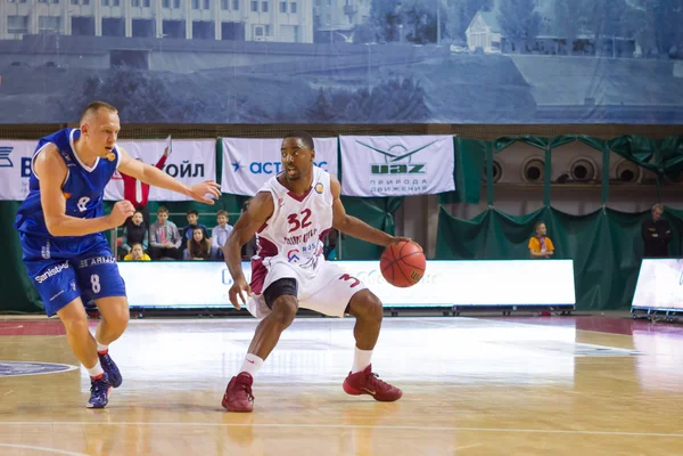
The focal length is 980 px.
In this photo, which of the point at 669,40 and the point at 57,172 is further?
the point at 669,40

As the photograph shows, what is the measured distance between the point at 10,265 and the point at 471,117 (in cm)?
1021

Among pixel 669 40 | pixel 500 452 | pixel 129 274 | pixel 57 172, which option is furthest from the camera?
pixel 669 40

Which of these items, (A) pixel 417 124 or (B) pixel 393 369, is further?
(A) pixel 417 124

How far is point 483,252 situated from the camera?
22.0 metres

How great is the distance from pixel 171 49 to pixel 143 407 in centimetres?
1415

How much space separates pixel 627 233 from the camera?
74.2ft

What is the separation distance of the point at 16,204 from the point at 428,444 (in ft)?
56.6

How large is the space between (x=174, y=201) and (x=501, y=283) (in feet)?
23.1

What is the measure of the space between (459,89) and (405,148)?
1674mm

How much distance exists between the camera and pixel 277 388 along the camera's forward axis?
7.62 metres

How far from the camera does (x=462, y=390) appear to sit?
292 inches

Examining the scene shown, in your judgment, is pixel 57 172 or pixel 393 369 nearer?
pixel 57 172

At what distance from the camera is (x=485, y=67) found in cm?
2066

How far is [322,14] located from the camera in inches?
797

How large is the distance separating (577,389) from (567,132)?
54.9 ft

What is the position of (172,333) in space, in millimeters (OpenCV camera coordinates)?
(-2457, 1531, 14312)

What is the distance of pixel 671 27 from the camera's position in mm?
21109

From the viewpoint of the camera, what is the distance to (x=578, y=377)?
8.28 m

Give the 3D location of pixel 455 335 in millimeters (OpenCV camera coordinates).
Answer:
(1589, 1495, 13680)

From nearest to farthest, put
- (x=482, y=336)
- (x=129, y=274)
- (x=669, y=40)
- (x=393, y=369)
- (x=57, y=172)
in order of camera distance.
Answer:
(x=57, y=172)
(x=393, y=369)
(x=482, y=336)
(x=129, y=274)
(x=669, y=40)

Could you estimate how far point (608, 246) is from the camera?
22547mm

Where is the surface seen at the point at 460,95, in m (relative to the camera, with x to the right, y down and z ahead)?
(2.48, -2.76, 20.50)
